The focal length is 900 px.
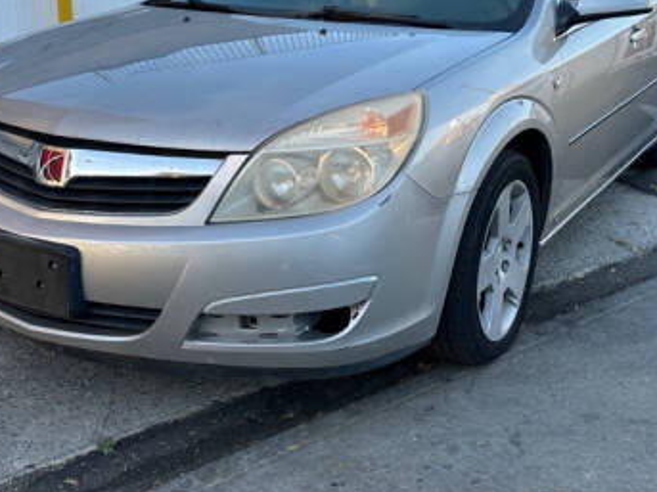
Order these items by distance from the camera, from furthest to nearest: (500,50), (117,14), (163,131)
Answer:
(117,14)
(500,50)
(163,131)

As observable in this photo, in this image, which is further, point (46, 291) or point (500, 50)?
point (500, 50)

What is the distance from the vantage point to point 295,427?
8.99ft

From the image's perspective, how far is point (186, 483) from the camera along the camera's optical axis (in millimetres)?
2464

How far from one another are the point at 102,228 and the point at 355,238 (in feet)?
2.14

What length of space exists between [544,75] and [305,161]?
47.3 inches

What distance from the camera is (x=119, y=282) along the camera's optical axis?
7.70 ft

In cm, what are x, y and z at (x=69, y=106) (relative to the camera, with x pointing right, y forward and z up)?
(-71, 251, 39)

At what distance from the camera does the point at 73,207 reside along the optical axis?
242 cm

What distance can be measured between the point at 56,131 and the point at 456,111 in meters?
1.13

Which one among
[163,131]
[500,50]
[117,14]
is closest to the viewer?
[163,131]

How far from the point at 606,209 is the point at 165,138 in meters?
3.22

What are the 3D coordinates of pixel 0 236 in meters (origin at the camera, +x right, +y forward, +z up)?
(-0.88, 2.48, 0.03)

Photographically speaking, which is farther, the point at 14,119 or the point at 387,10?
the point at 387,10

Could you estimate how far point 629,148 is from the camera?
4542 millimetres

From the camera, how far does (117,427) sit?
2.70m

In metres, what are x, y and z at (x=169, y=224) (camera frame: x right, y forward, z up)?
(-0.40, 2.32, 0.06)

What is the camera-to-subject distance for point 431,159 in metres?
2.51

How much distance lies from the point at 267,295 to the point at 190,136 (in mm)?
457

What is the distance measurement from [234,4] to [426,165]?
5.03 ft

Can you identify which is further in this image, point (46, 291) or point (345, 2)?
point (345, 2)

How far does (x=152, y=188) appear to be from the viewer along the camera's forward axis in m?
2.36

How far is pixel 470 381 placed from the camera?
3000 mm
